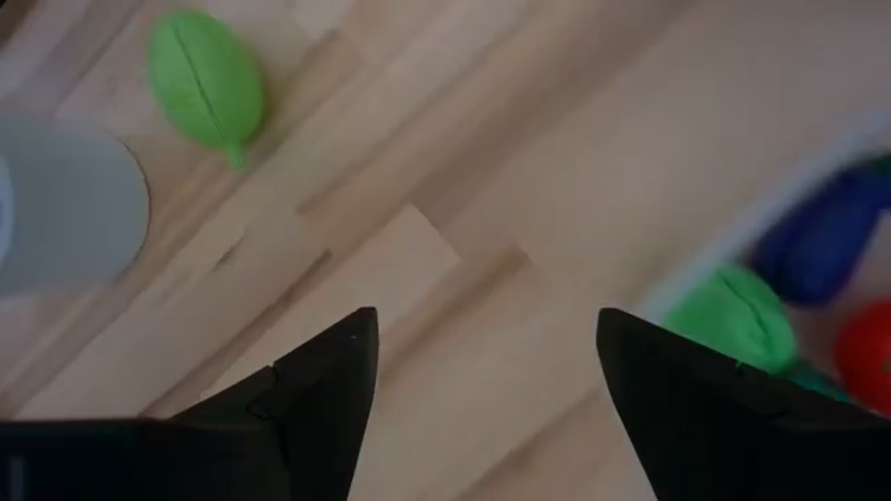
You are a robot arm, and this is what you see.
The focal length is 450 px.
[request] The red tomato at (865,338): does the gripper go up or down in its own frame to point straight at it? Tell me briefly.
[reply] It's down in the gripper's frame.
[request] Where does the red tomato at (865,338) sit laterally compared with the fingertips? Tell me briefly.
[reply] Estimate: 6.2 inches right.
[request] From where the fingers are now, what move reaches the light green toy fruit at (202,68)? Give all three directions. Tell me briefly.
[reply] Should be 4.8 inches left, 2.6 inches up and 4.9 inches forward.
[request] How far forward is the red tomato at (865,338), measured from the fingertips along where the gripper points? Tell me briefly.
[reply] Close to 2.5 inches.
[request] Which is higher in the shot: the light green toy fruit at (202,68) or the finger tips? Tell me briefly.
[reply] The light green toy fruit at (202,68) is higher in the shot.
